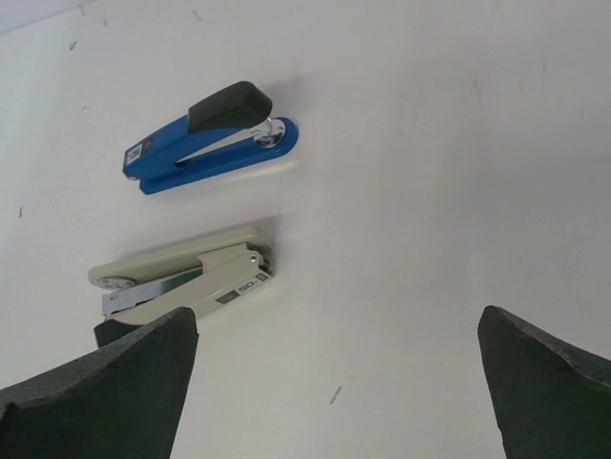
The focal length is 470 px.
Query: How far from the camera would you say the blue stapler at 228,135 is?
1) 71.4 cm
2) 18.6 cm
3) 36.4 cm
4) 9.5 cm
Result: 3
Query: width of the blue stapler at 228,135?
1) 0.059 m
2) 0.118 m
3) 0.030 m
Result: 1
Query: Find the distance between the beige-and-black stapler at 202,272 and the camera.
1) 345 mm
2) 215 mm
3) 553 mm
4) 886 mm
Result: 1
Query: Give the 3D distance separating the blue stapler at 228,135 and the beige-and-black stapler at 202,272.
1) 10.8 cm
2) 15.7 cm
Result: 1
